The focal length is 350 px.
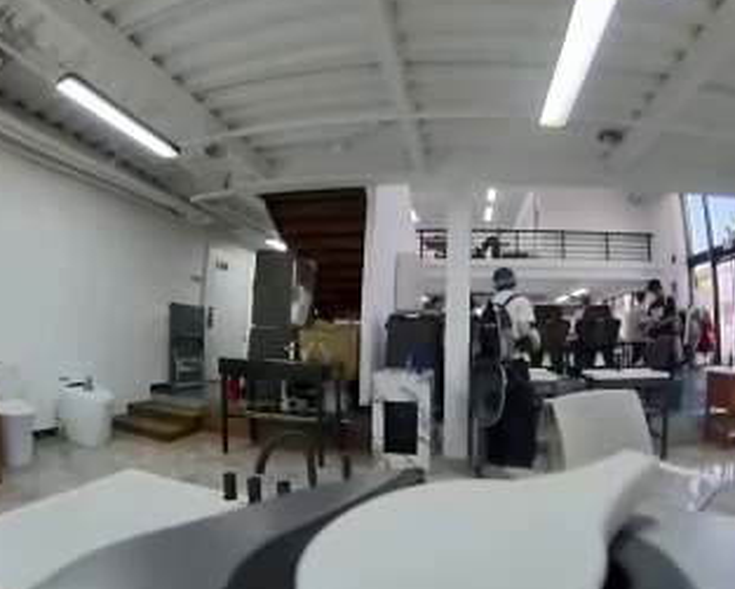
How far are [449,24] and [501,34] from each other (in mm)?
313

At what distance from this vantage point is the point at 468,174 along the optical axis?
3219mm

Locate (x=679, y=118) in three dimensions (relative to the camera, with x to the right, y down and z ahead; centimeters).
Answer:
(244.1, -148.5, 200.6)

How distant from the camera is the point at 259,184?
12.268 feet

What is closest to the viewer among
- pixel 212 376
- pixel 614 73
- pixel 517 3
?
pixel 517 3

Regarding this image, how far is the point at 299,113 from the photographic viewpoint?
282.9 cm

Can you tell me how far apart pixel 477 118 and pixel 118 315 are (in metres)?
4.14

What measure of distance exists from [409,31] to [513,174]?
1.78 metres

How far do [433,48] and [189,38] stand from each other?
5.102ft

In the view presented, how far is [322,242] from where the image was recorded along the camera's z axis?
4619 mm

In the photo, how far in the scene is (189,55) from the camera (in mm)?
2112

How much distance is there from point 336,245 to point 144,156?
2415mm

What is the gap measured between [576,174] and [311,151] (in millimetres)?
2631

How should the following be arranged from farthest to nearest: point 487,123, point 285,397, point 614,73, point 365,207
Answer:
point 365,207
point 285,397
point 487,123
point 614,73

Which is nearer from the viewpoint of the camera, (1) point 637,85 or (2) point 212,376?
(1) point 637,85

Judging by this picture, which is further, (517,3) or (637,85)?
(637,85)

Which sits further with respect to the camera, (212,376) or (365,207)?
(212,376)

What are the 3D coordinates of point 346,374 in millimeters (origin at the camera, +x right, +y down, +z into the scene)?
(-212, 758, 3360)

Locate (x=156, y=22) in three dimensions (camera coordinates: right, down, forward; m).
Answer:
(-1.364, -1.639, 1.787)

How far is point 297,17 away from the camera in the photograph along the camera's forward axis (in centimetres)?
180.2

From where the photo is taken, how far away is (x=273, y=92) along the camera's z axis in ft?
8.35

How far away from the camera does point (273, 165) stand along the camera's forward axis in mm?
3685

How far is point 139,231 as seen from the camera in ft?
12.96
